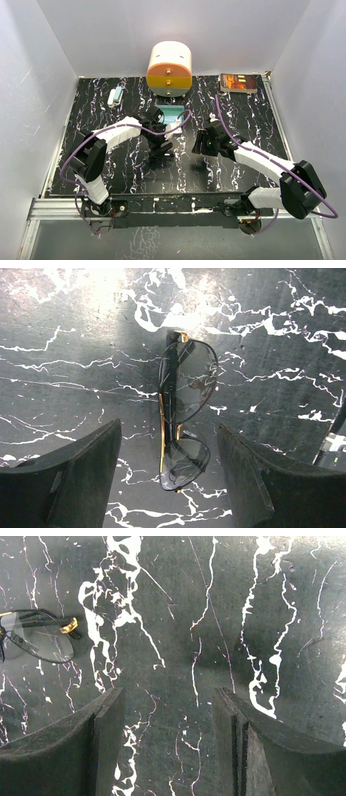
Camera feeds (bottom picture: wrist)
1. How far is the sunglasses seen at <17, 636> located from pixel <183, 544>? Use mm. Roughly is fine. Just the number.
190
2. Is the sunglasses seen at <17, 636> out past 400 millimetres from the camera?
Nope.
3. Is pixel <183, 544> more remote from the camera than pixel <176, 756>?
Nope.
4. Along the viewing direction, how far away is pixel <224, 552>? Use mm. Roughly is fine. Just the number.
168
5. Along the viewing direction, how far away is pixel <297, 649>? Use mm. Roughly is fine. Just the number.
170
